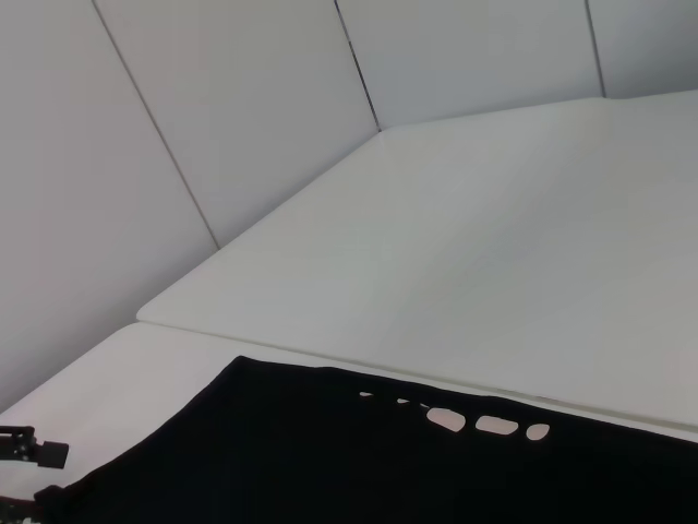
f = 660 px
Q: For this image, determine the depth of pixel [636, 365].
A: Approximately 44.3 cm.
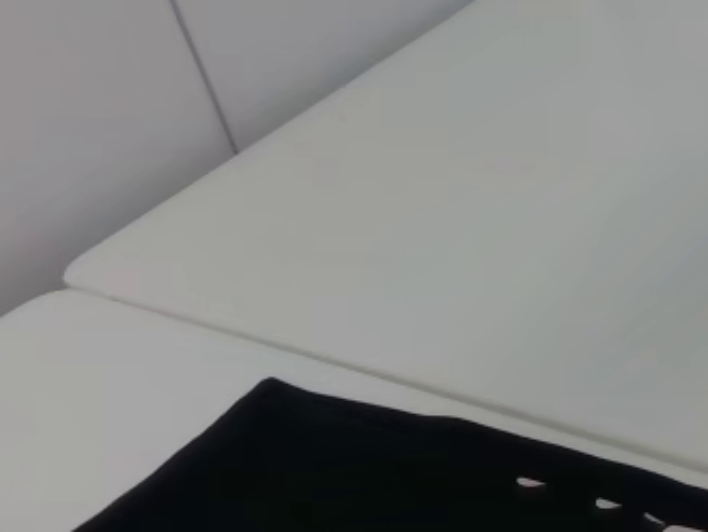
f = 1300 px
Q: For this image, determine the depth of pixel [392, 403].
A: Approximately 57.5 cm.
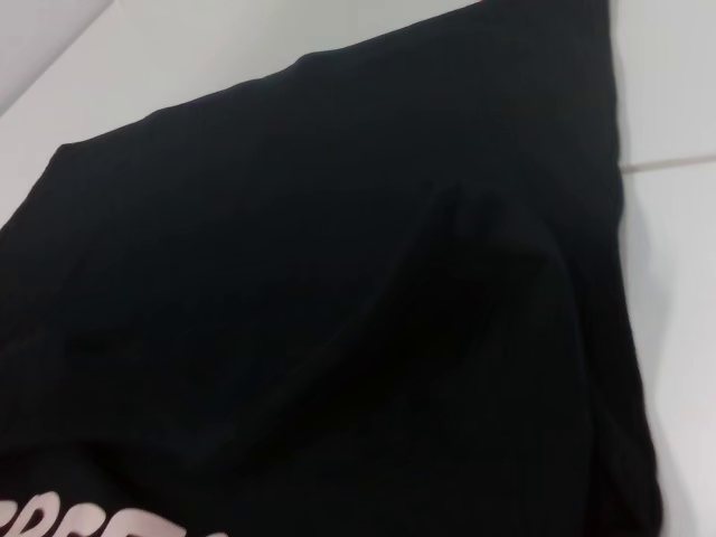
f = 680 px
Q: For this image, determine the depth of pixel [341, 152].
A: Approximately 42.7 cm.
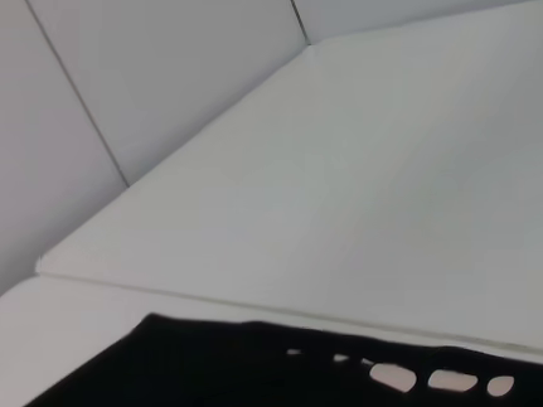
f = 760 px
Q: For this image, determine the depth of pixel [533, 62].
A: Approximately 78.0 cm.
